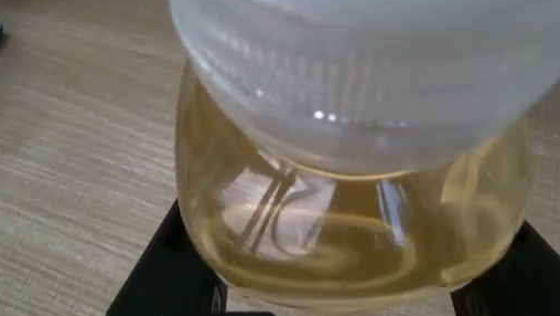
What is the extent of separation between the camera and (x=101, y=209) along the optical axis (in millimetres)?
184

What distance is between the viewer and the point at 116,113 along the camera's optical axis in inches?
8.16

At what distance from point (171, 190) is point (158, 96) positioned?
0.196ft

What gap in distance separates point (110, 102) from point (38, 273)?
96 millimetres

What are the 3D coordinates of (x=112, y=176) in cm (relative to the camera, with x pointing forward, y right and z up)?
(19.1, -8.7, -0.9)

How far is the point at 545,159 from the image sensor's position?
0.18 meters

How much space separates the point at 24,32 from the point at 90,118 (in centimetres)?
8.7

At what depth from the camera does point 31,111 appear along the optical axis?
210 millimetres

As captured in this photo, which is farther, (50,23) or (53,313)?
(50,23)

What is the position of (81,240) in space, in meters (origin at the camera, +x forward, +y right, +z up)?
(0.178, -0.096, -0.040)

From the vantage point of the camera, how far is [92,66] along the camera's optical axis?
0.730 ft

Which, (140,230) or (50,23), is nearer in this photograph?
(140,230)

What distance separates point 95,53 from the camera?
0.23m

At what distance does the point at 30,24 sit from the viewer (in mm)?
239

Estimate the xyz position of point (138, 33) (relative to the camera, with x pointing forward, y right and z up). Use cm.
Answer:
(23.3, -9.0, 8.0)

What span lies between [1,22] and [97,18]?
0.204 feet

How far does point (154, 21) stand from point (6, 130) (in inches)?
4.23

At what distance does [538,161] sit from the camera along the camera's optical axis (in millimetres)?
185

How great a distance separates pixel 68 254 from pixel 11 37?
0.15 metres

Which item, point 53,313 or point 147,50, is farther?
point 147,50

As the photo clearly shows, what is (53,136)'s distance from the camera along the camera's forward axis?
0.664ft
